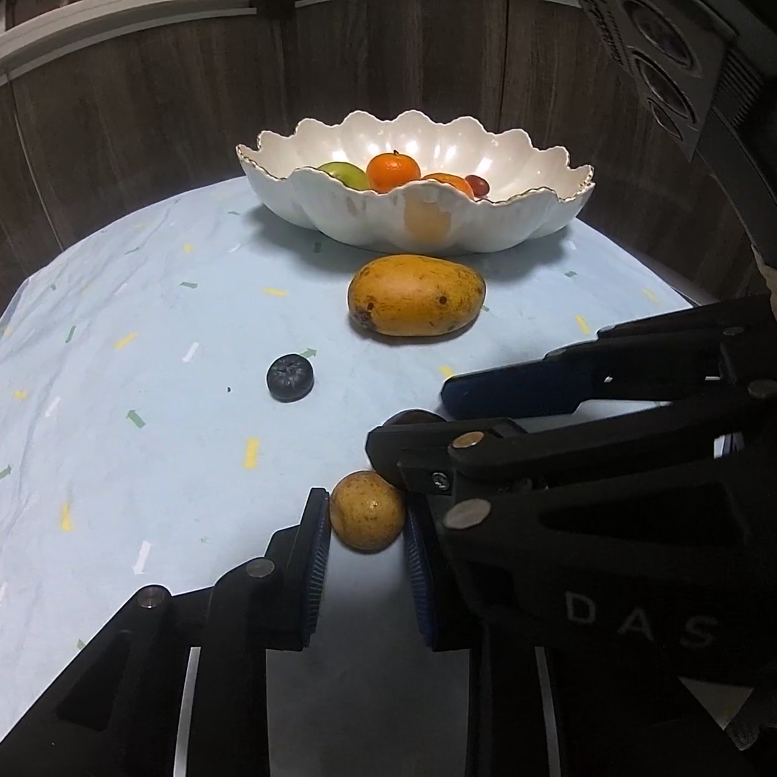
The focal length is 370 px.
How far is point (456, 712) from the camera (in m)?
0.083
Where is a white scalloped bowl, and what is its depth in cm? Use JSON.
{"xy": [501, 224], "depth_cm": 17.5}
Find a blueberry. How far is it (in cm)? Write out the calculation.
Pixel: (289, 376)
Edge pixels: (267, 386), (313, 370)
Size in the image = √((313 − 267)² + (386 − 370)²) = 49 px
Actual size ≈ 2.1 cm
Depth = focal length × actual size ÷ size in the image = 370 × 2.1 ÷ 49 = 15.9 cm
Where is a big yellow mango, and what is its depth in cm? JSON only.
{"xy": [415, 295], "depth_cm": 16.2}
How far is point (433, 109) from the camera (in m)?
0.383
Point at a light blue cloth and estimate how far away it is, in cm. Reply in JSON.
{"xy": [131, 371], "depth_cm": 17.4}
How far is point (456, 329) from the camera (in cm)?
17.9
